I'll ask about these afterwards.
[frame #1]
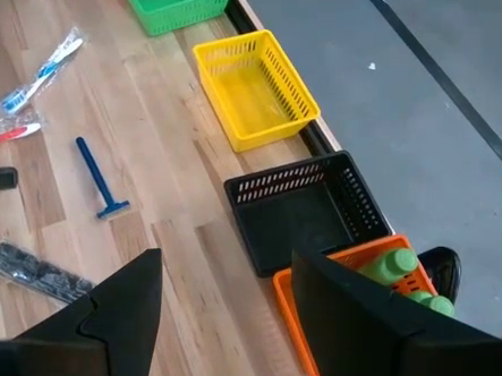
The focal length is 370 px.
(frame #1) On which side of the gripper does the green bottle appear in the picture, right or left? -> Right.
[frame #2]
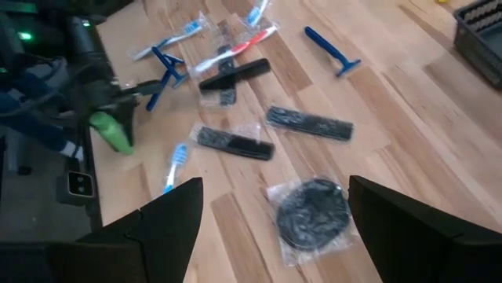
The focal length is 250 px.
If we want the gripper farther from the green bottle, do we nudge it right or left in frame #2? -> Right.
